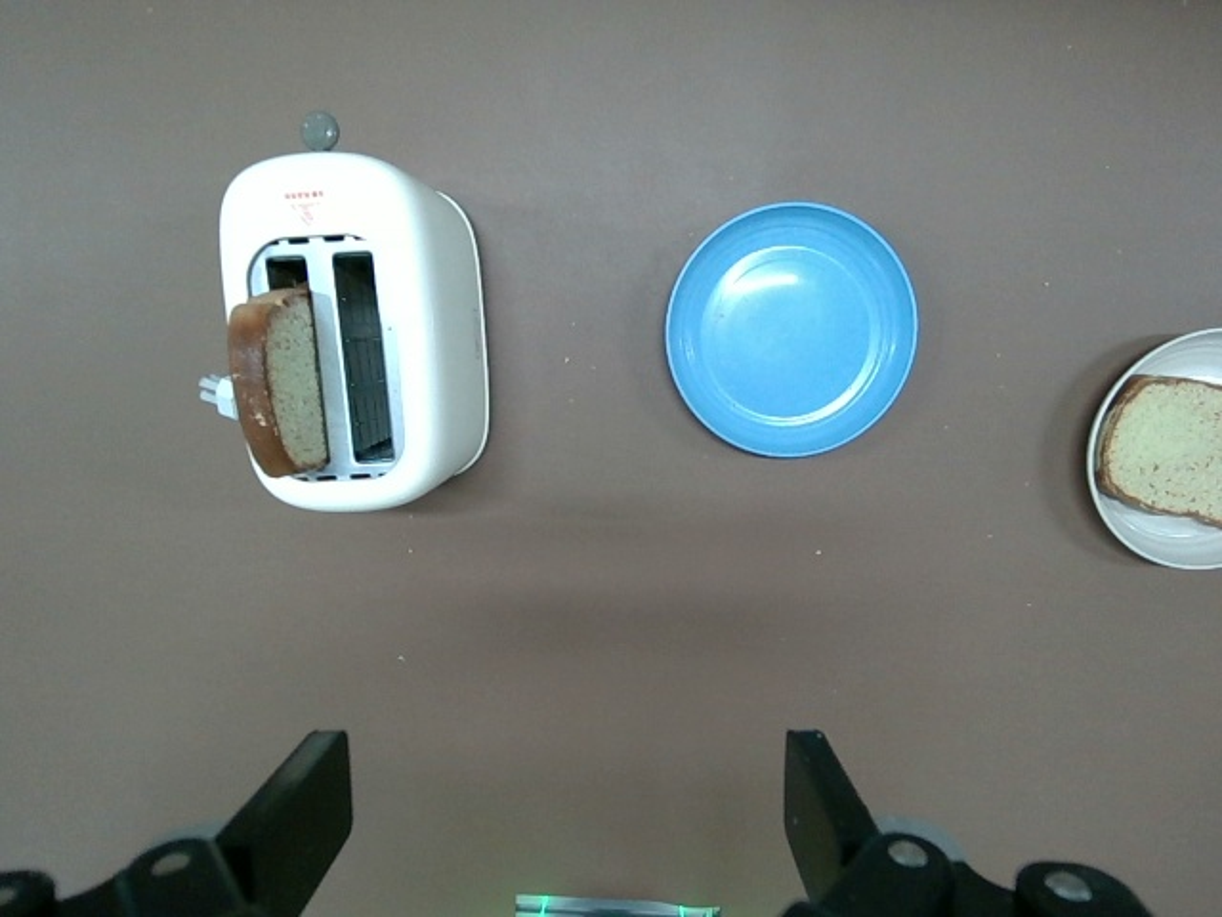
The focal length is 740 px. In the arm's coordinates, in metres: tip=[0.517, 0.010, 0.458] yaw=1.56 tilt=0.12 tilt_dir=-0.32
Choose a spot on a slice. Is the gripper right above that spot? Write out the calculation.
Slice: pixel (273, 348)
Where the gripper would land: (625, 429)
Error right in the image ≈ -0.184 m
Error up in the image ≈ 0.080 m
Image right, in the arm's axes = (cos(yaw), sin(yaw)) = (cos(1.56), sin(1.56)) = (0.011, 1.000)
Image up, in the arm's axes = (-sin(yaw), cos(yaw)) = (-1.000, 0.011)
Move = error right · image right + error up · image up = -0.184 · (0.011, 1.000) + 0.080 · (-1.000, 0.011) = (-0.082, -0.183) m
New position = tip + move = (0.517, 0.010) + (-0.082, -0.183) = (0.435, -0.173) m
Distance to move = √((-0.082)² + (-0.183)²) = 0.201 m
Lined up (within 0.02 m)? 0.201 ≥ 0.02, so no
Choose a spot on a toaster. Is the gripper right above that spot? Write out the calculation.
Toaster: pixel (337, 224)
Where the gripper would land: (625, 429)
Error right in the image ≈ -0.167 m
Error up in the image ≈ 0.150 m
Image right, in the arm's axes = (cos(yaw), sin(yaw)) = (cos(1.56), sin(1.56)) = (0.011, 1.000)
Image up, in the arm's axes = (-sin(yaw), cos(yaw)) = (-1.000, 0.011)
Move = error right · image right + error up · image up = -0.167 · (0.011, 1.000) + 0.150 · (-1.000, 0.011) = (-0.152, -0.165) m
New position = tip + move = (0.517, 0.010) + (-0.152, -0.165) = (0.365, -0.155) m
Distance to move = √((-0.152)² + (-0.165)²) = 0.224 m
Lined up (within 0.02 m)? 0.224 ≥ 0.02, so no
